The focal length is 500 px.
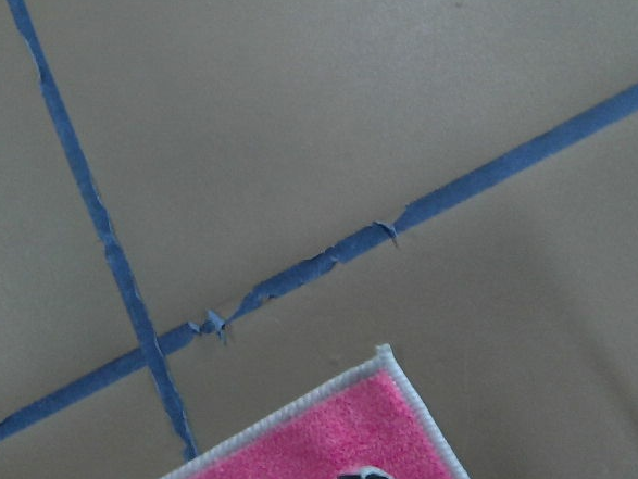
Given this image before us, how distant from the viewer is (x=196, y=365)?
24.0 cm

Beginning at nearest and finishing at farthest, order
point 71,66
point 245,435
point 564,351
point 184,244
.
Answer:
point 564,351 → point 245,435 → point 184,244 → point 71,66

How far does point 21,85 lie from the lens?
0.938 feet

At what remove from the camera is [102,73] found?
273 mm

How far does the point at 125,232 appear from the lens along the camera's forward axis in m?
0.258

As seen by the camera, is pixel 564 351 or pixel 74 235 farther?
pixel 74 235

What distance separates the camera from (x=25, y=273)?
0.270m

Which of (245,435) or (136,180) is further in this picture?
(136,180)

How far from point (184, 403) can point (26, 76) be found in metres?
0.205

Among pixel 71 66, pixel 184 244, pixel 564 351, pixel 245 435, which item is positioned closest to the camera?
pixel 564 351

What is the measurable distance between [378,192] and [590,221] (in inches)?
3.48

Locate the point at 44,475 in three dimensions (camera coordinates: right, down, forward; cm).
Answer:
(-13.9, 11.9, 25.3)

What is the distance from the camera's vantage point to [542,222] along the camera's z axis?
0.690ft

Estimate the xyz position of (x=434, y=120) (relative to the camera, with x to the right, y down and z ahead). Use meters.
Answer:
(0.052, -0.054, 0.226)

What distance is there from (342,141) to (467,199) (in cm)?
6.3

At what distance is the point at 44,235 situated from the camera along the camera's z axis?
270 mm

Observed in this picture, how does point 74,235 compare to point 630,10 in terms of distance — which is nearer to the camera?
point 630,10

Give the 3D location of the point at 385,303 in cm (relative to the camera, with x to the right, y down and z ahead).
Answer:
(2.9, 2.8, 22.2)

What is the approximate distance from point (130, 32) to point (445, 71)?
6.66 inches

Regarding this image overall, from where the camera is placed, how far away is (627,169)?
20.5cm

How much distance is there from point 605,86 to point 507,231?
0.074 m

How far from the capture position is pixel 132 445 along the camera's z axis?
243 millimetres

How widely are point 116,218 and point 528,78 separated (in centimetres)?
20.9
